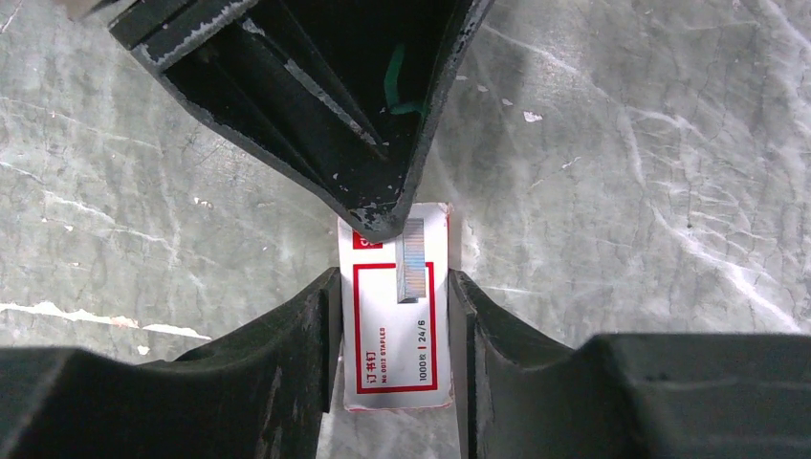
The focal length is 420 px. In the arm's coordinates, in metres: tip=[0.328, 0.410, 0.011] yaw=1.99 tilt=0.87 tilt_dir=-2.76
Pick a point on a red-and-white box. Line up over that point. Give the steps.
Red-and-white box: pixel (395, 332)
Going straight down, the gripper lands at: (397, 279)
Error right in the picture ≈ -0.001 m
Error up in the picture ≈ -0.016 m
Picture right, in the arm's axes = (cos(yaw), sin(yaw)) = (cos(1.99), sin(1.99)) = (-0.407, 0.913)
Picture up, in the arm's axes = (-sin(yaw), cos(yaw)) = (-0.913, -0.407)
Move = error right · picture right + error up · picture up = -0.001 · (-0.407, 0.913) + (-0.016) · (-0.913, -0.407) = (0.015, 0.006) m
New position = tip + move = (0.328, 0.410) + (0.015, 0.006) = (0.343, 0.416) m
Distance to move = √(0.015² + 0.006²) = 0.016 m
Lined up before the move (within 0.02 m)? 0.016 < 0.02, so yes
